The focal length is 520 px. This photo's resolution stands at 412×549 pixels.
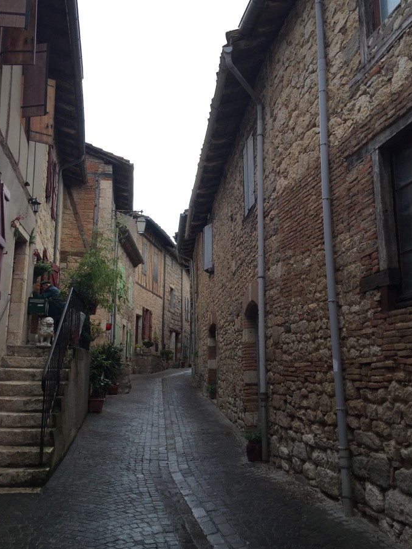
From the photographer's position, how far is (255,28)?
23.2 ft

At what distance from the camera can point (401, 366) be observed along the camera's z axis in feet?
13.5

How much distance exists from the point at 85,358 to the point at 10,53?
528 cm

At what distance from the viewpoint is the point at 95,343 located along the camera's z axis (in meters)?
14.8

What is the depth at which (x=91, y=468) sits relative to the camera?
612 cm

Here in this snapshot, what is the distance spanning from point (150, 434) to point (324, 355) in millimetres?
4255

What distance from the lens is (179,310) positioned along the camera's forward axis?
31730 millimetres

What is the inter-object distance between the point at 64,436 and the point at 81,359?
2.47m

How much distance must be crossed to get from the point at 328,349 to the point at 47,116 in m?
6.21

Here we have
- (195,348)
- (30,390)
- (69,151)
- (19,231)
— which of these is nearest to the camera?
(30,390)

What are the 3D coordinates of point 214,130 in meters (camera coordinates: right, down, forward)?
(0.15, -2.63, 9.49)

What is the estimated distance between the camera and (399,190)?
450cm

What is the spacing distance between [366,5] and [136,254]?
52.3ft

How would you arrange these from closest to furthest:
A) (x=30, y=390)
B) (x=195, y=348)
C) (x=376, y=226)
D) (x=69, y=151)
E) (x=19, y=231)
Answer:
1. (x=376, y=226)
2. (x=30, y=390)
3. (x=19, y=231)
4. (x=69, y=151)
5. (x=195, y=348)

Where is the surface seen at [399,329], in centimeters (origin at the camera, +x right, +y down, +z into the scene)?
(154, 44, 415)

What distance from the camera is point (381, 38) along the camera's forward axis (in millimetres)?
4637

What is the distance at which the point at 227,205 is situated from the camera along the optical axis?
10893 millimetres

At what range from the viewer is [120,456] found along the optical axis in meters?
6.90

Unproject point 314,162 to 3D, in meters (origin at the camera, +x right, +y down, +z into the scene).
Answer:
(1.21, -1.25, 5.81)

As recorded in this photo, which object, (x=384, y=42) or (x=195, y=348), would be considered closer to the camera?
(x=384, y=42)

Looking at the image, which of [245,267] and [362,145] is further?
[245,267]

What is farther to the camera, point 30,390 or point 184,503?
point 30,390

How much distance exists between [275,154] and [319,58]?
166 centimetres
